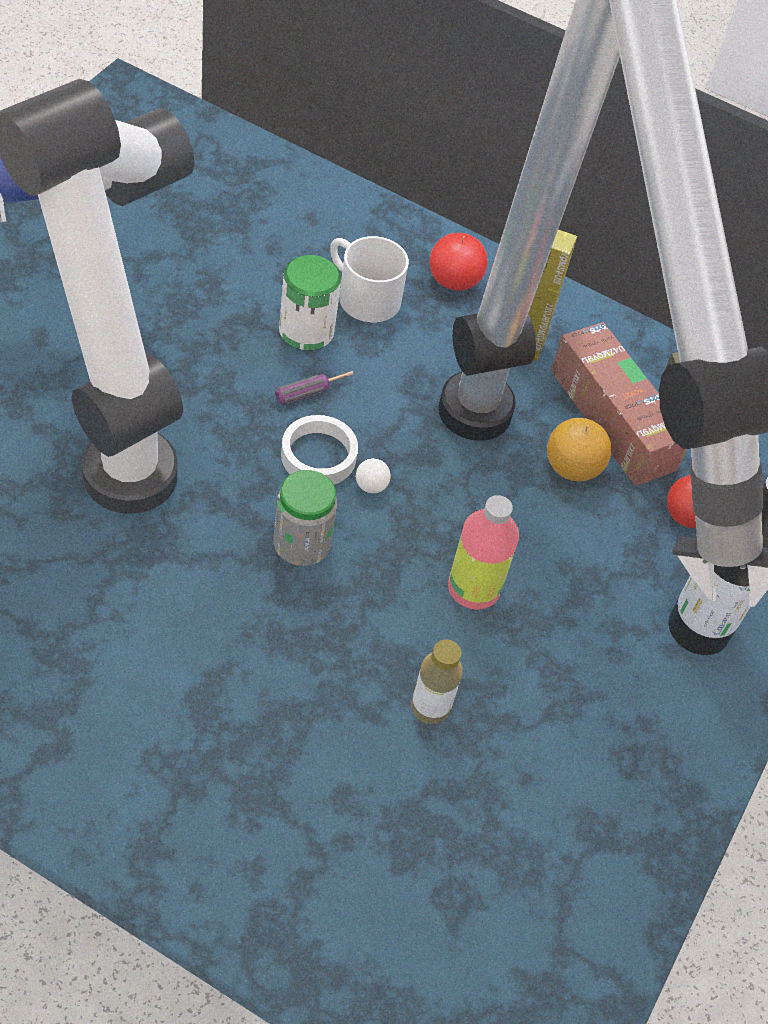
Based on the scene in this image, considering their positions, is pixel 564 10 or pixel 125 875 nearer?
pixel 125 875

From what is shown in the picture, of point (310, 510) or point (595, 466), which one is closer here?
point (310, 510)

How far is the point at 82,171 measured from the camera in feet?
4.664

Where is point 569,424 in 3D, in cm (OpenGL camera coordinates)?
(23.2, 10.9, -178.5)

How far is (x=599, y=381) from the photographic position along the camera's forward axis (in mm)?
1831

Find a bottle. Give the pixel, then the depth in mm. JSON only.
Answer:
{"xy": [437, 683], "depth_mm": 1524}

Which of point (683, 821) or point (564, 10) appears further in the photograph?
point (564, 10)

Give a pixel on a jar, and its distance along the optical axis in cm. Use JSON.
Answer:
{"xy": [305, 517], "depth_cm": 161.6}

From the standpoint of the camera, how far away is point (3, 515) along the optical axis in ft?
5.542

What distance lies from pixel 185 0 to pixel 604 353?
2.029 meters

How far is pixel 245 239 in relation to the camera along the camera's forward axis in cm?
200.8

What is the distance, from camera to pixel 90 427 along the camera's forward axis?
1624mm

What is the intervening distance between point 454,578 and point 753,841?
0.938 meters

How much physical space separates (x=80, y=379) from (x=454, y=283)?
523 mm

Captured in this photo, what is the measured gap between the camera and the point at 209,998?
206.3cm

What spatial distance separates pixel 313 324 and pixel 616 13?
2.301 feet

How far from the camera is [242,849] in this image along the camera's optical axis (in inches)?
58.34

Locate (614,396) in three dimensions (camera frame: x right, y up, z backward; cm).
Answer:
(29.4, 14.7, -181.9)

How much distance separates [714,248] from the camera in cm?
119.9
